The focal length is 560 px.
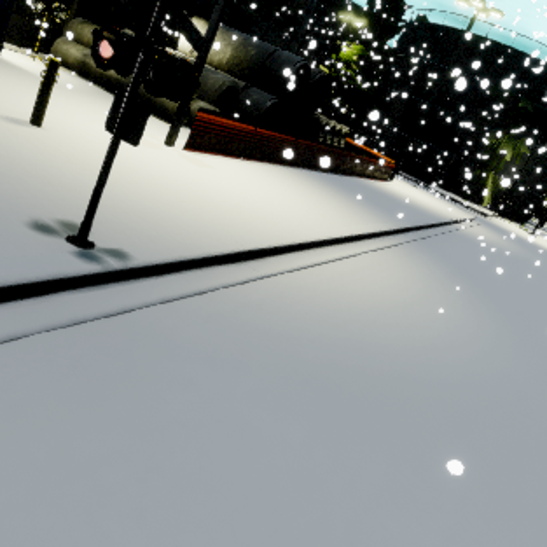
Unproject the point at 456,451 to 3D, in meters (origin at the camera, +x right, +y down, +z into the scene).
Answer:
(1.85, 1.81, 5.85)

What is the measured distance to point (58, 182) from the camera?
7231 mm

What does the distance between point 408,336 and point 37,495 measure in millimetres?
6453

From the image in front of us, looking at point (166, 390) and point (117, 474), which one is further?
point (166, 390)

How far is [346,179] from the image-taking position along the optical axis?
76.1 ft

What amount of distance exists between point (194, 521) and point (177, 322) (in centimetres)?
255

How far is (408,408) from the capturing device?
630 centimetres

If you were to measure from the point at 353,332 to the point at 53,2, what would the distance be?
57.0 ft

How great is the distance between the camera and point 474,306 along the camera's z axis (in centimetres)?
1257

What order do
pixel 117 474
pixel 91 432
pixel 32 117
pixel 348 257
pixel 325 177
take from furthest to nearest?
1. pixel 325 177
2. pixel 348 257
3. pixel 32 117
4. pixel 91 432
5. pixel 117 474

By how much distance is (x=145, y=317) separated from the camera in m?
5.52

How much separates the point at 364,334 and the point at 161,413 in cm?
417

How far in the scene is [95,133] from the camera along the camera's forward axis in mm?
10884

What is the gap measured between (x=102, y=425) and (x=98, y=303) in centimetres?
160

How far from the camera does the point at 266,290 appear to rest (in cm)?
772

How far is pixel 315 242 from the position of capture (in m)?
10.6

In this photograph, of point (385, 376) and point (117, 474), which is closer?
point (117, 474)

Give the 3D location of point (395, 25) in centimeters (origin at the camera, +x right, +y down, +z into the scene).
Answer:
(1062, -2184, 4925)

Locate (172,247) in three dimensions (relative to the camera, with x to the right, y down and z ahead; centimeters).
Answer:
(-125, -32, 675)

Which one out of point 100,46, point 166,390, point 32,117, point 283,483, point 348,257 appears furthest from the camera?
point 348,257

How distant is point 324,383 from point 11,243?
11.1ft

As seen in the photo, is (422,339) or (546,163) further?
(546,163)

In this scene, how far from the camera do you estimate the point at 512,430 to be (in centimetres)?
702
